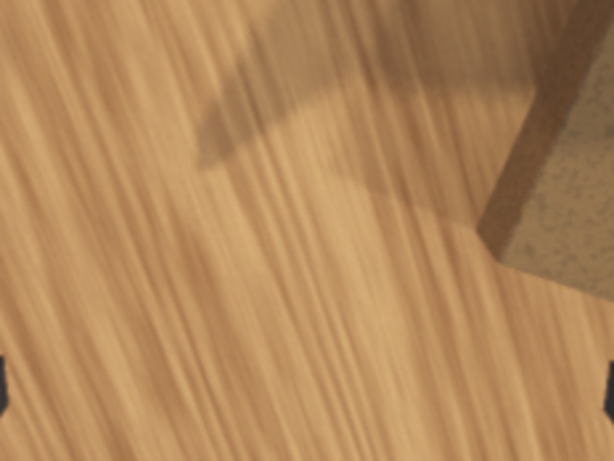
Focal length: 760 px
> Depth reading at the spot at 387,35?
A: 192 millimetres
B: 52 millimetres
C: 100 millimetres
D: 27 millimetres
A
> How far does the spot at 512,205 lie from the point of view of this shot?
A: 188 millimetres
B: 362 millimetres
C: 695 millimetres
A
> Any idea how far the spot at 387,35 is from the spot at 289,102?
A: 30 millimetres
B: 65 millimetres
A
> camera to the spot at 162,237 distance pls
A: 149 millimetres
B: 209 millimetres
B
